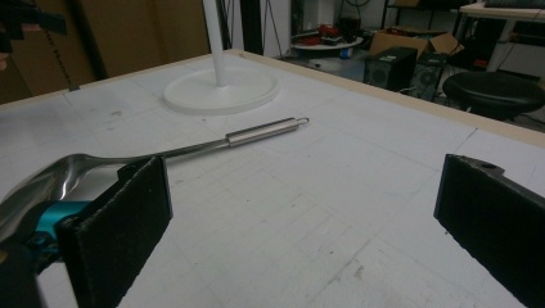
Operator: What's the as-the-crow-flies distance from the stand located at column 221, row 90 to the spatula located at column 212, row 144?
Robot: about 17.9cm
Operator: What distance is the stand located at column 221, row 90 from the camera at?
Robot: about 49.0cm
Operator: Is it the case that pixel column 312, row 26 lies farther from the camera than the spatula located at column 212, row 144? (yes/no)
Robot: yes
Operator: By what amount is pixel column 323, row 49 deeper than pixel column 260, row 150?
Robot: about 243.9cm
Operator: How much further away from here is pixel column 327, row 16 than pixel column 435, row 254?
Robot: about 274.1cm
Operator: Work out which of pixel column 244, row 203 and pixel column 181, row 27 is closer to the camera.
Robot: pixel column 244, row 203
